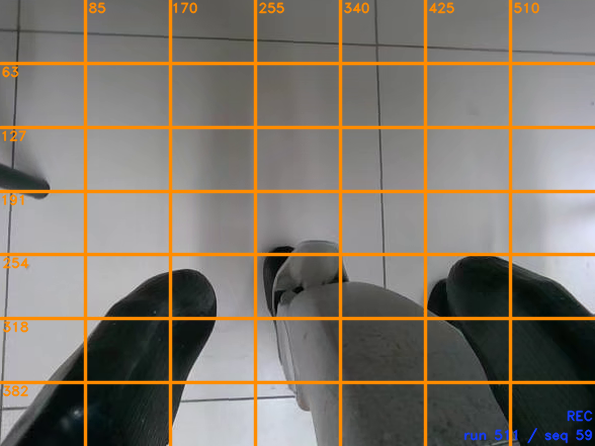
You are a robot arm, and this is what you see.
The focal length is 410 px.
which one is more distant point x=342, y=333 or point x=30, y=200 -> Point x=30, y=200.
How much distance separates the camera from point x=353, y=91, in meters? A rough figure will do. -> Around 0.66 m.
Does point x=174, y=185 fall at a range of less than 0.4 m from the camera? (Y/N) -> N.
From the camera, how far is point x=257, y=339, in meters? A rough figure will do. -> Around 0.62 m.
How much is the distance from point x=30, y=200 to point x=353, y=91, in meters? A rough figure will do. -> Around 0.52 m.
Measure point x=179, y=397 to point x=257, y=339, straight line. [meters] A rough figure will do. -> Around 0.55 m.
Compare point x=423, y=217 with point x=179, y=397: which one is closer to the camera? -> Point x=179, y=397.
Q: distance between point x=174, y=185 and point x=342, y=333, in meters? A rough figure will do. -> Around 0.51 m.
